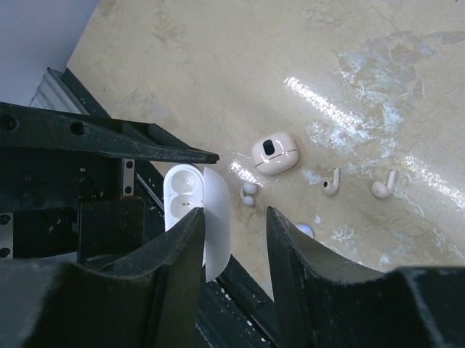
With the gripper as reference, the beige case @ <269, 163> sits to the right.
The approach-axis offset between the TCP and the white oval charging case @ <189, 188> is 1.8 cm.
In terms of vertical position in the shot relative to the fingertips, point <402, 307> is further down.
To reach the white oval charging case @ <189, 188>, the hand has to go left.
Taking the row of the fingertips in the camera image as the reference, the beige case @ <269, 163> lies above it.
